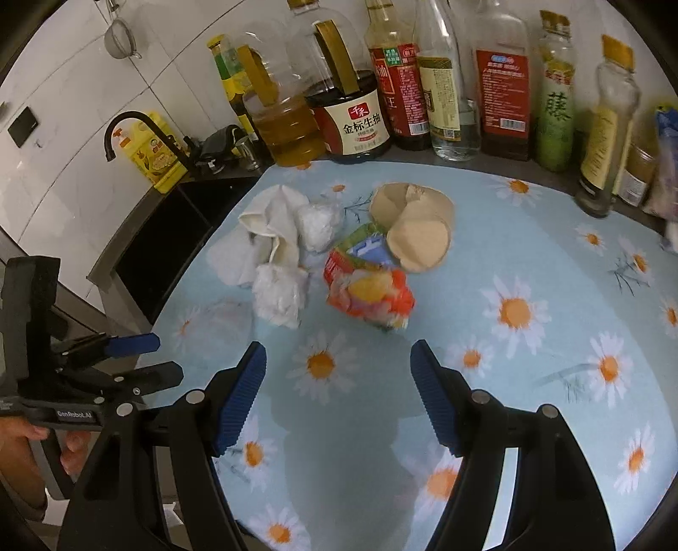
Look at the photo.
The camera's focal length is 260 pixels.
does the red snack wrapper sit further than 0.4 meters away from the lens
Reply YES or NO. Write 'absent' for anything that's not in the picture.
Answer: NO.
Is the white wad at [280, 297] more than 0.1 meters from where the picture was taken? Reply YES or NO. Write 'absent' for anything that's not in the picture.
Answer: YES.
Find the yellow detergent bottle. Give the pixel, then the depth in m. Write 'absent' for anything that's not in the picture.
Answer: [155, 157], 0.531 meters
